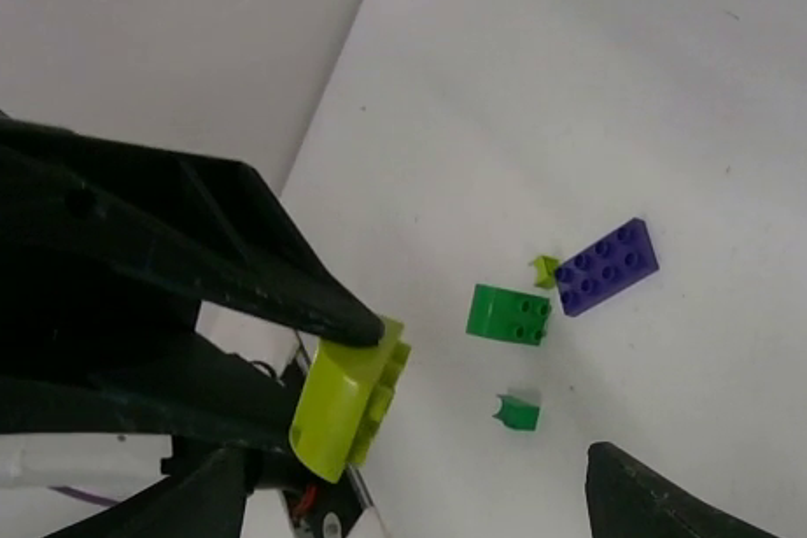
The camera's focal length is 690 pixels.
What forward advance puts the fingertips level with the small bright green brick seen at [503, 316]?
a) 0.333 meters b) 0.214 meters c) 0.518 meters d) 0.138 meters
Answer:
b
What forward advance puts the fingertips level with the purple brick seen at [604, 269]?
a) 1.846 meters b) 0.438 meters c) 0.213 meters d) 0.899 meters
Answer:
c
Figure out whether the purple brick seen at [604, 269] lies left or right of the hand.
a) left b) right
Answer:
b
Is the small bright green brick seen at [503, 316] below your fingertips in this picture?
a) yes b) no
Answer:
b
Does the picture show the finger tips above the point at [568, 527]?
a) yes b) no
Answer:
a
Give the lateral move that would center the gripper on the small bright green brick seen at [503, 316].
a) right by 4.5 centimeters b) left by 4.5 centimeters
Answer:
a
